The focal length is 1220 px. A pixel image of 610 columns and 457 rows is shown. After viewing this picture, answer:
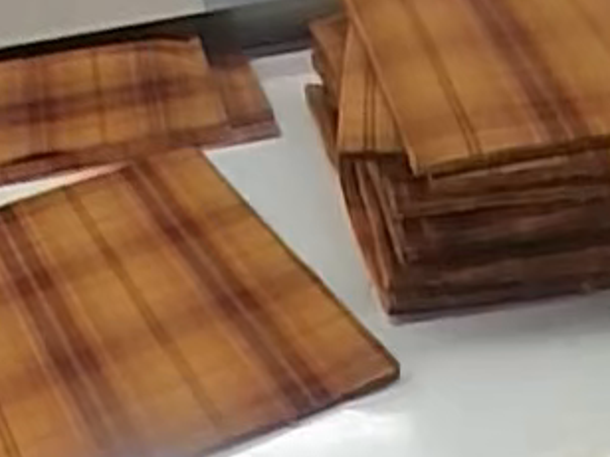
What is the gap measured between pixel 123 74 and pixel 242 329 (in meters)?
0.223

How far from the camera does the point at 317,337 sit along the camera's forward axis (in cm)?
45.3

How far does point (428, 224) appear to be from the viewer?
45.1 centimetres

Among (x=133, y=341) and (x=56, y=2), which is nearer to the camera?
(x=133, y=341)

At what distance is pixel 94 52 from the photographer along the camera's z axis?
2.105ft

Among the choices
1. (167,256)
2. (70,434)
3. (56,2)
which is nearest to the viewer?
(70,434)

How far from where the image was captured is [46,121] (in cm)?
60.9

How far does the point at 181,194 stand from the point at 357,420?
134 millimetres

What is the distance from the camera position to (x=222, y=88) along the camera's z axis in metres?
0.642

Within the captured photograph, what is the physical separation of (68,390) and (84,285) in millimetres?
64

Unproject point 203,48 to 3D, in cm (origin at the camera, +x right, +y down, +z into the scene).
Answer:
(-5.5, -9.8, 65.9)

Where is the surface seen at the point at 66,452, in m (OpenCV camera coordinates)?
(-0.080, 0.075, 0.410)

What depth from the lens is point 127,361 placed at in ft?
1.478

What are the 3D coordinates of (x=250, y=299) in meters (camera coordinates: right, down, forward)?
(-0.021, 0.028, 0.476)

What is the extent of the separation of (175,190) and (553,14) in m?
0.184

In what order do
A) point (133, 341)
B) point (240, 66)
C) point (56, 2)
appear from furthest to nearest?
point (56, 2) → point (240, 66) → point (133, 341)

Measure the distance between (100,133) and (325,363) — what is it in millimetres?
220

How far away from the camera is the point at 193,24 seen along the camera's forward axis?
66.1 centimetres

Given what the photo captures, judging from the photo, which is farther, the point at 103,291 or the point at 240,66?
the point at 240,66

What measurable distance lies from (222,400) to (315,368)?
0.114 feet

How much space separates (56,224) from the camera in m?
0.526

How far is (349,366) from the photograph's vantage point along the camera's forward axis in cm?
43.1
